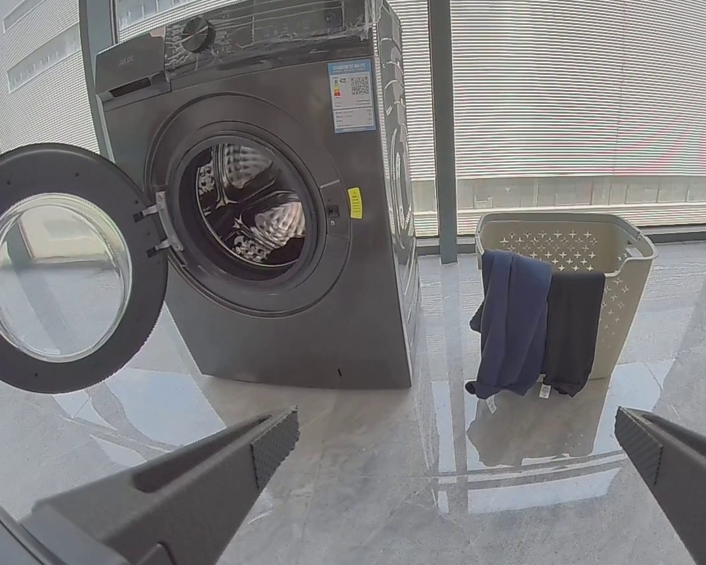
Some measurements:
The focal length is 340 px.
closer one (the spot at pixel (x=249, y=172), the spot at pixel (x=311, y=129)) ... The spot at pixel (x=311, y=129).
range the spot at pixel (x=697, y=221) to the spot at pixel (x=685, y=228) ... 13.7 cm.
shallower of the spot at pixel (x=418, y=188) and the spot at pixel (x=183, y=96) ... The spot at pixel (x=183, y=96).
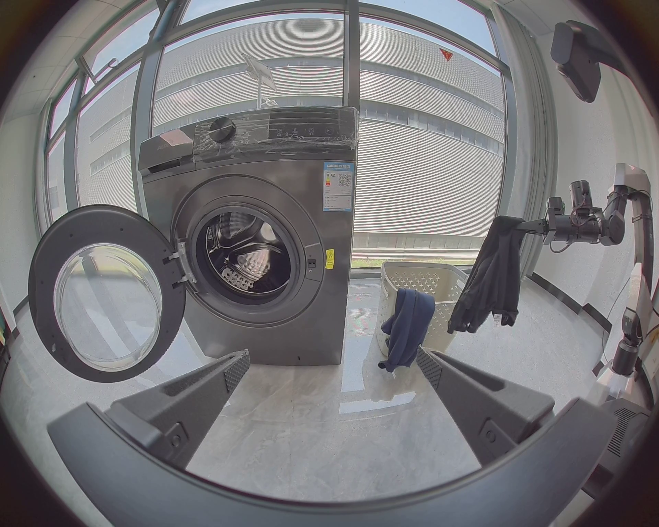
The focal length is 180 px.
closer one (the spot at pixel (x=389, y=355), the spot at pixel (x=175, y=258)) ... The spot at pixel (x=175, y=258).
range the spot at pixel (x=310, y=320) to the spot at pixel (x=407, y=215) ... 107.5 cm.
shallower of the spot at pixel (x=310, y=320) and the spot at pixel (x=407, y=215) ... The spot at pixel (x=310, y=320).
